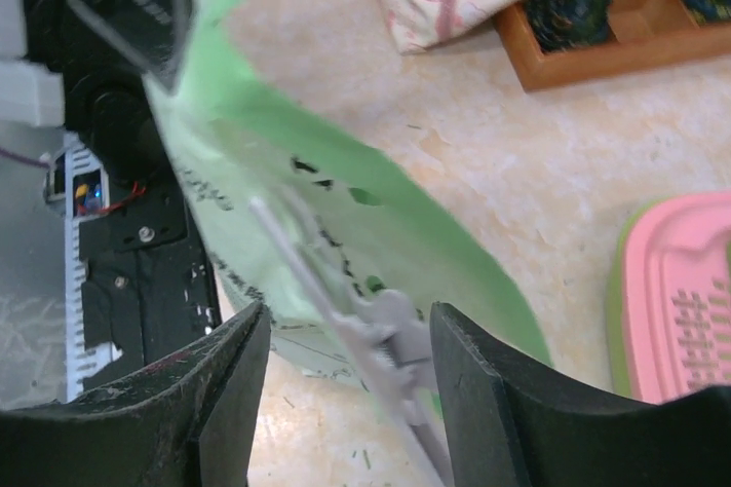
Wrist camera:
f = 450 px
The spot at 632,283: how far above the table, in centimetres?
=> 8.9 cm
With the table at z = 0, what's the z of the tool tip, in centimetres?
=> 23.9 cm
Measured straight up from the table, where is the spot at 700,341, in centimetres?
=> 9.7 cm
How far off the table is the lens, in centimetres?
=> 38.4 cm
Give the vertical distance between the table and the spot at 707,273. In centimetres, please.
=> 10.2 cm
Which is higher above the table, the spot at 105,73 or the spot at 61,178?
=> the spot at 105,73
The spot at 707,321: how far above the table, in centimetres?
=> 9.7 cm
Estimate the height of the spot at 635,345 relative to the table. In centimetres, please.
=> 8.8 cm
